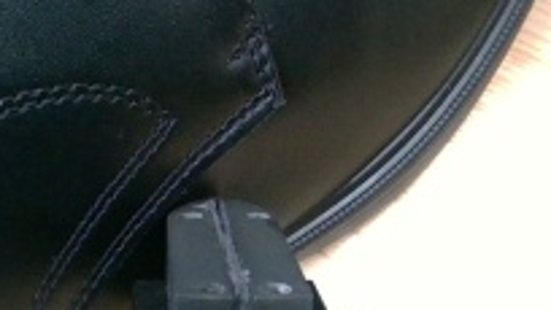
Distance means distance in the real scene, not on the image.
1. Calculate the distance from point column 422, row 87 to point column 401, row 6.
1.8 cm
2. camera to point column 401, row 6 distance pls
13.2 cm
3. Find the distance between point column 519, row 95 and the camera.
15.0 cm
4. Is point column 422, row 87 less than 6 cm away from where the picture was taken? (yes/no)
No
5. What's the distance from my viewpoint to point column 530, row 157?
14.5 cm
